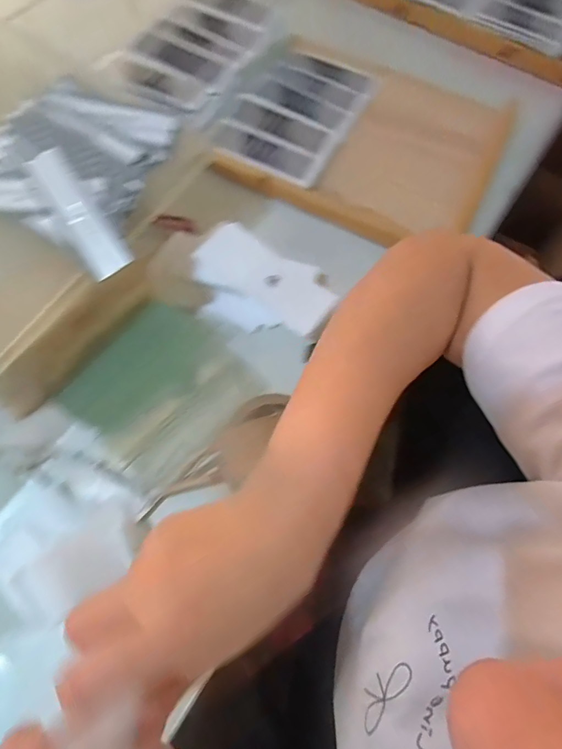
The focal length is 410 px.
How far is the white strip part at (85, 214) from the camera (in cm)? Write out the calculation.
Endpoints: (37, 154), (118, 272)
Actual size ≈ 11.6 cm
Size in pixels = sqrt((118 - 37)^2 + (272 - 154)^2) = 143 px
Depth = focal length * actual size / size in pixels = 410 * 11.6 / 143 = 33.3 cm
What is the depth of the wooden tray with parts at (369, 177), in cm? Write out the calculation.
Endpoints: (214, 146), (471, 224)
Actual size ≈ 34.8 cm
Size in pixels = sqrt((471 - 214)^2 + (224 - 146)^2) = 269 px
Depth = focal length * actual size / size in pixels = 410 * 34.8 / 269 = 53.0 cm
